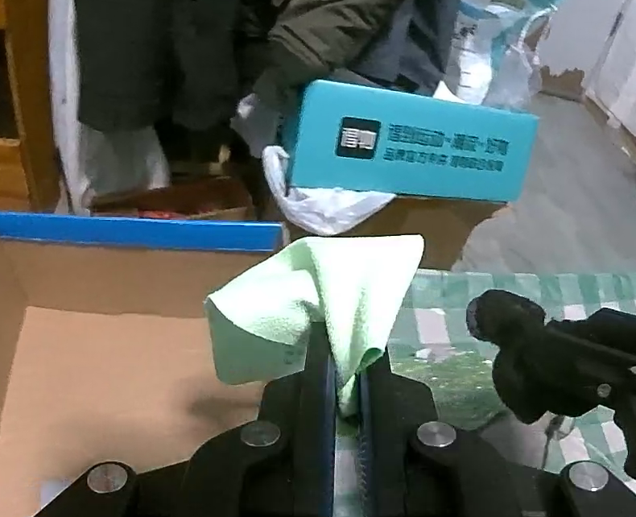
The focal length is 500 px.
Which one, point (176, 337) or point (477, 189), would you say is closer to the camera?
point (176, 337)

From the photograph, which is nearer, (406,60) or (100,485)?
(100,485)

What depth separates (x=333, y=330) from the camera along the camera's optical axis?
12.1 cm

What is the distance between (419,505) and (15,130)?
35.84 inches

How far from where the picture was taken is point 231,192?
847 millimetres

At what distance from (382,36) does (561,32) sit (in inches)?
57.10

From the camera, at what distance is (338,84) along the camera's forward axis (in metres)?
0.559

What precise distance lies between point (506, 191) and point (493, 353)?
329 mm

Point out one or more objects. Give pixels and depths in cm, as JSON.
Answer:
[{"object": "light green cloth", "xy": [320, 301], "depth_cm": 13.1}, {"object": "open cardboard box", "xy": [86, 390], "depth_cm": 34.7}]

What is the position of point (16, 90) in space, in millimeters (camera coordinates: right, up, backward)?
(-484, 252, -645)

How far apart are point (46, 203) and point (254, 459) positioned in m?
0.920

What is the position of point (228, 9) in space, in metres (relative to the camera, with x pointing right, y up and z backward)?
(-0.112, 0.298, -0.536)

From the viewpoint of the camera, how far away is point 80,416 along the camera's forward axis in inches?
13.08

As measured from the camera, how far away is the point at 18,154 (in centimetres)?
72.1

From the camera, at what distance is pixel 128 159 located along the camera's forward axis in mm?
811

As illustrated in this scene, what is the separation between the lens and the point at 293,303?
133 millimetres

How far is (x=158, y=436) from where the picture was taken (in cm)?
33.5

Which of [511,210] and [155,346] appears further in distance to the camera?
[511,210]
